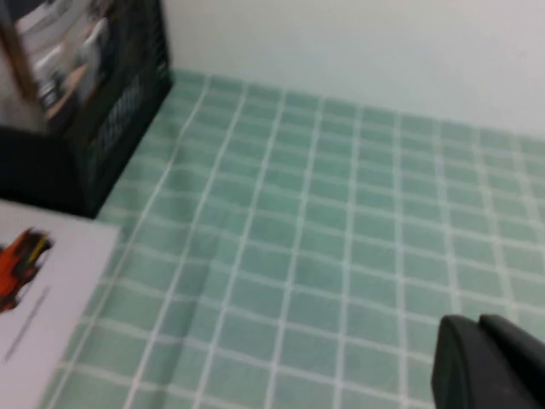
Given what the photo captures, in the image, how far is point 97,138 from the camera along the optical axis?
1.413ft

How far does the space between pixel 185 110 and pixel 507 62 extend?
1.140ft

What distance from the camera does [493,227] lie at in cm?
51.6

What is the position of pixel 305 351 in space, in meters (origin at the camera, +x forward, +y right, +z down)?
(0.394, 0.030, 0.107)

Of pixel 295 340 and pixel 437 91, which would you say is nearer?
pixel 295 340

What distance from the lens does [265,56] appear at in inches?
23.46

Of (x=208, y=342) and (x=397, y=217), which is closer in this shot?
(x=208, y=342)

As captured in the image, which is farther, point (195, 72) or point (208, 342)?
point (195, 72)

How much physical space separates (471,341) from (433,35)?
502 millimetres

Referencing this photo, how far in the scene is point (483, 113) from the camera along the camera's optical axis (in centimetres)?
59.4

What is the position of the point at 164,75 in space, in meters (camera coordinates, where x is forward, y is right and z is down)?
(0.567, -0.111, -0.149)

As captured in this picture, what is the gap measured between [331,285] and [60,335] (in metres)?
0.216

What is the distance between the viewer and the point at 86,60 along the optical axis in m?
0.420

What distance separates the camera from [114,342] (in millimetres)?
378

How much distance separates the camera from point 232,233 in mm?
463

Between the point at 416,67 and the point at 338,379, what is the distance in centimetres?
35.5

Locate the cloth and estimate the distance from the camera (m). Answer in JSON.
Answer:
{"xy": [341, 213], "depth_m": 0.500}

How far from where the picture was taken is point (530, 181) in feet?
1.882

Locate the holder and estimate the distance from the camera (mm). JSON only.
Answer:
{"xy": [129, 94], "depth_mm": 485}
